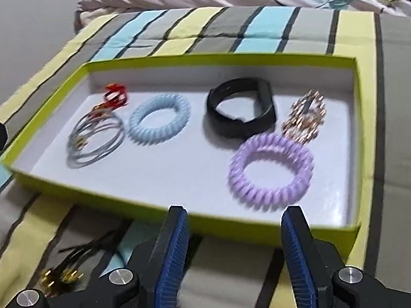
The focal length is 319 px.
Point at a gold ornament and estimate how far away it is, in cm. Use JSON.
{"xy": [307, 109], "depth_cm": 23.4}
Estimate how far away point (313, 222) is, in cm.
17.8
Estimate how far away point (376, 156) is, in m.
0.20
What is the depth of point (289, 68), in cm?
25.7
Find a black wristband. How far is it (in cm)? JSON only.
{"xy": [243, 105], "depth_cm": 26.4}
